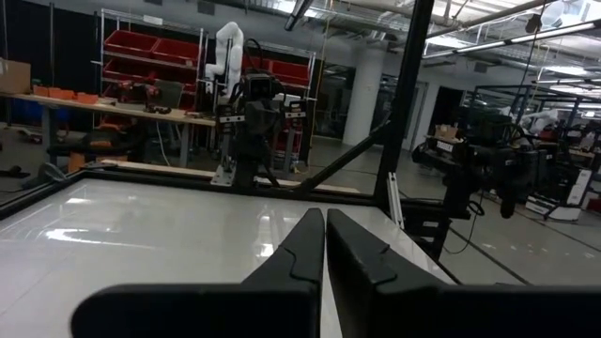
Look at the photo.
**Question:** Estimate depth: the spot at column 295, row 156. [meters] Reply in plain English.
**Answer:** I'd estimate 3.51 m.

**Question:** Which of the spot at column 499, row 227 or the spot at column 467, row 250 is the shorter distance from the camera? Reply in plain English.
**Answer:** The spot at column 467, row 250, I think.

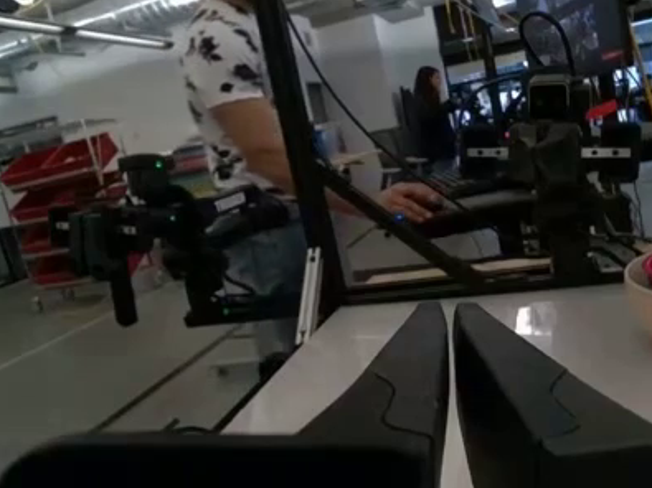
**Question:** Estimate depth: the spot at column 512, row 412. [meters] Reply in plain English.
**Answer:** I'd estimate 0.06 m.

**Question:** Which of the spot at column 469, row 162 or the spot at column 469, row 295 is the shorter distance from the camera? Reply in plain English.
**Answer:** The spot at column 469, row 162, I think.

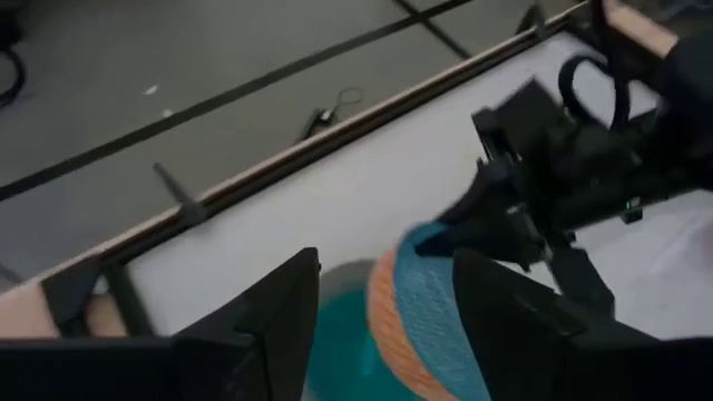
**Question:** Estimate depth: the spot at column 134, row 48. [meters] Reply in plain English.
**Answer:** I'd estimate 1.88 m.

**Question:** Which of the spot at column 557, row 37 or the spot at column 69, row 86 is the shorter distance from the camera? Reply in plain English.
**Answer:** The spot at column 557, row 37, I think.

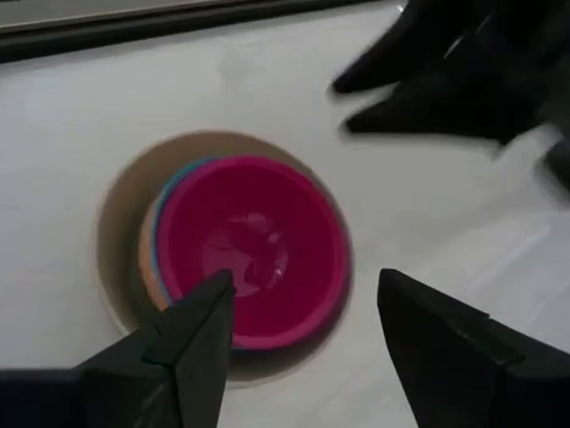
**Question:** Estimate depth: the spot at column 257, row 159. [meters] Reply in plain English.
**Answer:** I'd estimate 0.27 m.

**Question:** Which of the spot at column 323, row 241 or the spot at column 319, row 167 is the shorter distance from the camera? Reply in plain English.
**Answer:** The spot at column 323, row 241, I think.

